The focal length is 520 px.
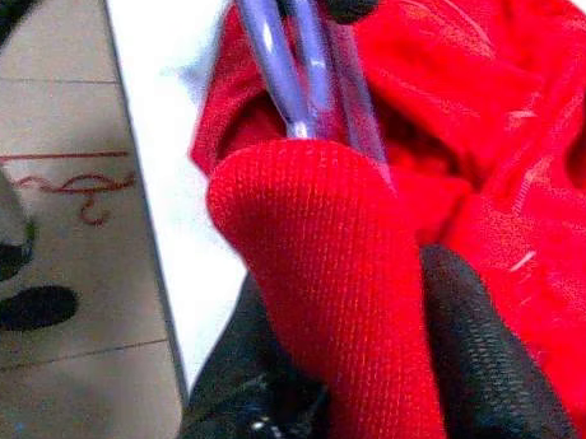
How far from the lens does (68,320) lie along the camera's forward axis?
2.834ft

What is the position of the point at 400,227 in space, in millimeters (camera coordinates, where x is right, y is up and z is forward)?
(12, -1, 57)

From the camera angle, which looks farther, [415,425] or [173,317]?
[173,317]

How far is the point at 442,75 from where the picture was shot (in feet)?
0.714

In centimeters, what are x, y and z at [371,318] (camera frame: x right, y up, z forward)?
(0.8, -1.1, 5.5)

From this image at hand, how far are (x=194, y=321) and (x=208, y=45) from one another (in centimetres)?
16.0

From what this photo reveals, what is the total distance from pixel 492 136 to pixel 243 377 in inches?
6.18

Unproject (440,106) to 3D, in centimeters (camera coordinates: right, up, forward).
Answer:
(5.8, 4.4, 19.9)

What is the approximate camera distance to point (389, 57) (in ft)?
0.731

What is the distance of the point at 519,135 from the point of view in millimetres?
186

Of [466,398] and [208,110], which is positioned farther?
[208,110]

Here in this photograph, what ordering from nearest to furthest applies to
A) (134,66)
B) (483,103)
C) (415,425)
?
(415,425)
(483,103)
(134,66)

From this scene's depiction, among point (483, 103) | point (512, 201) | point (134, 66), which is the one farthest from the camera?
point (134, 66)

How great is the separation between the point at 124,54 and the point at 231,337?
240 millimetres

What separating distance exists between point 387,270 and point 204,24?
0.275 meters

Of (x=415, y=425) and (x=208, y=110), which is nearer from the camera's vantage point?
(x=415, y=425)

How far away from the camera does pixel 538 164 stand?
0.176 metres

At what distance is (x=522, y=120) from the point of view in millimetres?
193

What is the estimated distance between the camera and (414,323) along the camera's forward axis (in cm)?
5.7

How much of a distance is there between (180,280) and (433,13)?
169 millimetres

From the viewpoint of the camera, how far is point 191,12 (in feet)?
0.979

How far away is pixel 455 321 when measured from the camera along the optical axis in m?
0.066

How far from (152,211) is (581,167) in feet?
0.581
